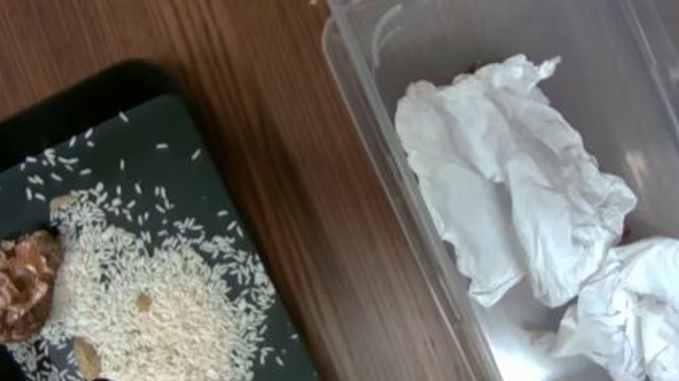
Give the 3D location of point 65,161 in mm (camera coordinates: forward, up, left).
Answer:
(332, 17, 167)

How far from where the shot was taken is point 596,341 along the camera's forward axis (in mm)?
282

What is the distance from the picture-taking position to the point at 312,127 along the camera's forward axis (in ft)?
1.07

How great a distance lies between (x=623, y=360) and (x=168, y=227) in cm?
28.2

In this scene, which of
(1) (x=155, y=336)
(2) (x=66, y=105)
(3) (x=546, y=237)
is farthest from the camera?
(1) (x=155, y=336)

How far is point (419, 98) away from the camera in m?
0.25

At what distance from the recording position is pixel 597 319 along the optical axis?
0.28m

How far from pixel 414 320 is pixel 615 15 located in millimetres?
227

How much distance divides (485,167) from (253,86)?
15.5 centimetres

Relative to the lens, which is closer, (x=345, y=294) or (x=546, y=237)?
(x=546, y=237)

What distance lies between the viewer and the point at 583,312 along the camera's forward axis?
27.8cm

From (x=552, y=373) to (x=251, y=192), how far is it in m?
0.22

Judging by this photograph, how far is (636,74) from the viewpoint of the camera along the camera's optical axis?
316 mm

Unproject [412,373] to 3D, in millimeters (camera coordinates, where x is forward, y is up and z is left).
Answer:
(318, -115, -46)

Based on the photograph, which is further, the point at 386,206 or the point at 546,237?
the point at 386,206

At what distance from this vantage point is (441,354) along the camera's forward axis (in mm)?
317

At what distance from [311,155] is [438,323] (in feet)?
0.43

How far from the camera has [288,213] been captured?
1.069 feet

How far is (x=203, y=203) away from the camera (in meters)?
0.33

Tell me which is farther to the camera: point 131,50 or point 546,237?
point 131,50

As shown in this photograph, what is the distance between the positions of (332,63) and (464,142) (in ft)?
0.37

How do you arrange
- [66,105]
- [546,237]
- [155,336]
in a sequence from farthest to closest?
[155,336]
[66,105]
[546,237]

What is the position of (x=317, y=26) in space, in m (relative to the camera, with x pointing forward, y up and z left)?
(0.329, 0.100, 0.013)
